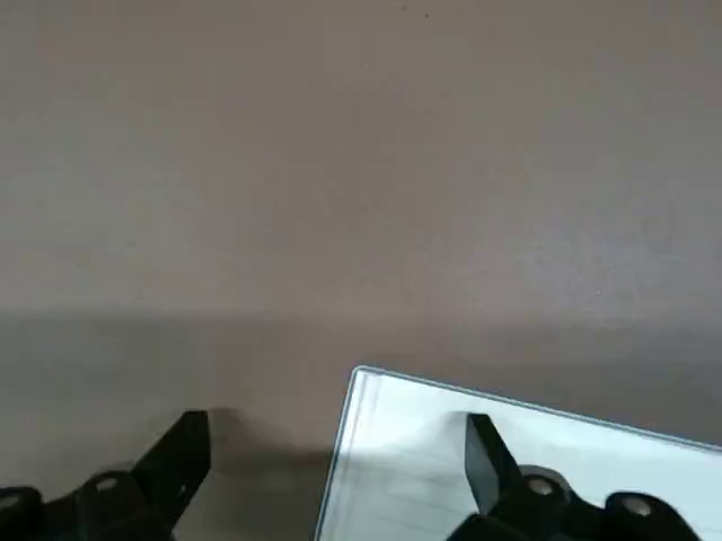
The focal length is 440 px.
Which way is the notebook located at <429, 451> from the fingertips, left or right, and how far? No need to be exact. right by 3 centimetres
